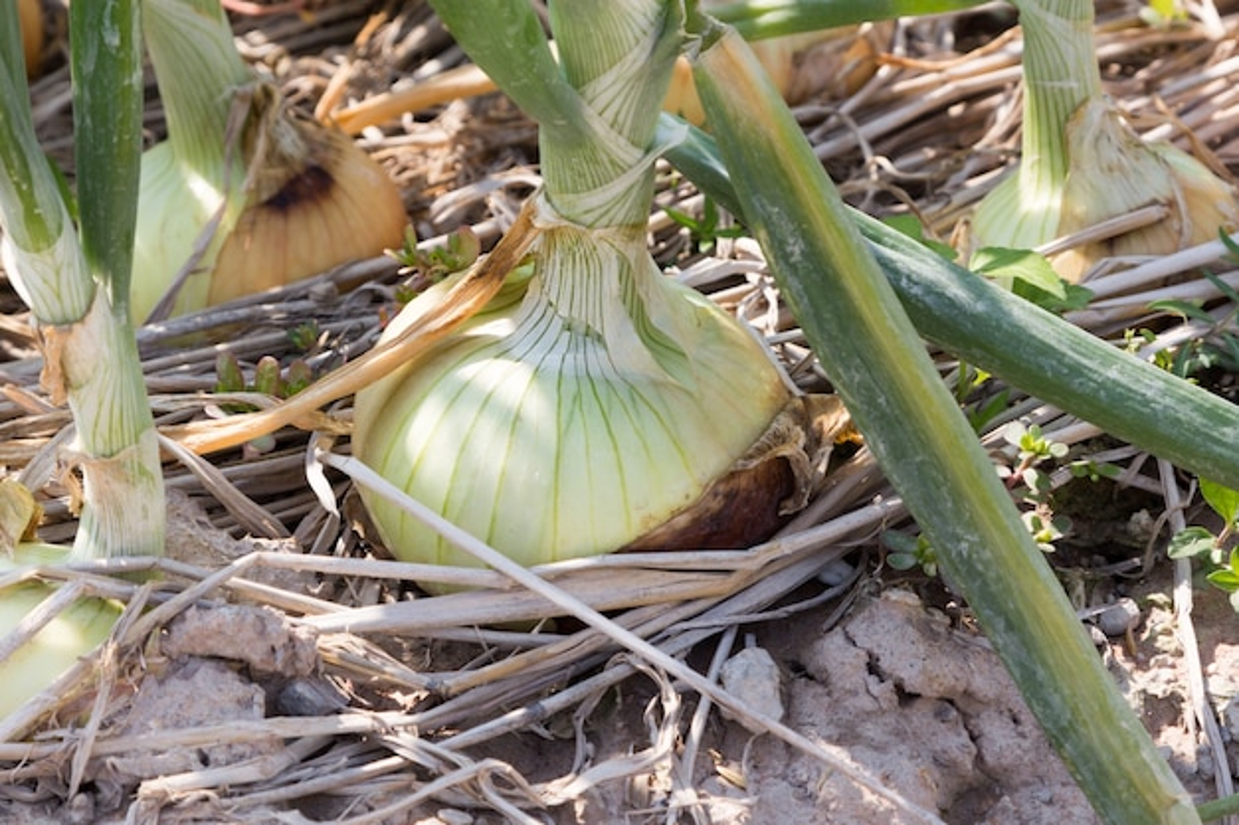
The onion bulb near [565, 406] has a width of 4 inches.
